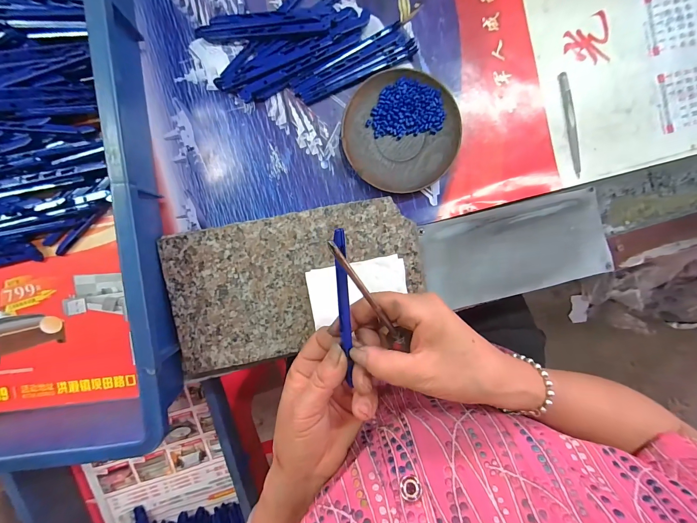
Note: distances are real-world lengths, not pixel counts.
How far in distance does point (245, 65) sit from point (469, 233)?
10.97 inches

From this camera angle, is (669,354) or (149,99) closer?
(149,99)

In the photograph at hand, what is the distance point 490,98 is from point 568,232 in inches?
6.36

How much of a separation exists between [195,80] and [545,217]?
38.2cm

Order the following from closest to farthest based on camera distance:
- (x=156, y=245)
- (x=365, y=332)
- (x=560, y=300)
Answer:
(x=365, y=332) < (x=156, y=245) < (x=560, y=300)

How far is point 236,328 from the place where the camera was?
0.295 metres

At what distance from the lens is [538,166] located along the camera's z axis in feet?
1.062

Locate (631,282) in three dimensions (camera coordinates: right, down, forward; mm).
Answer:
(855, 64, 920)

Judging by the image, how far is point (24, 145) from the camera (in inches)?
10.88

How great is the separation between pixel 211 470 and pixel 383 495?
42.1cm

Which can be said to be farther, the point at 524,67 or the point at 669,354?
the point at 669,354

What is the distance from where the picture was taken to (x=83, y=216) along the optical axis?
0.957 ft

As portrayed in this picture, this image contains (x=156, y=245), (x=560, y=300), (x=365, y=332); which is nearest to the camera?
(x=365, y=332)

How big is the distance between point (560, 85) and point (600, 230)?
0.158 metres

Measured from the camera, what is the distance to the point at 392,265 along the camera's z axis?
0.294m

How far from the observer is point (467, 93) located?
317 mm

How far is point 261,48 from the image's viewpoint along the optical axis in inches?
11.66

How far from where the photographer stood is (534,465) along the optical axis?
0.201 m

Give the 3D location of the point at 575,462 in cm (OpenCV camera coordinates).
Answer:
(15.2, 13.5, 20.4)

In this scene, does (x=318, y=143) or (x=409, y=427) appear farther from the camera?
(x=318, y=143)

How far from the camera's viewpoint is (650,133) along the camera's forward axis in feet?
1.070

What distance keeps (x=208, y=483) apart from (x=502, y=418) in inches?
19.80

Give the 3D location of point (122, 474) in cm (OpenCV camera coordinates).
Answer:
(-36.4, 34.3, 49.0)
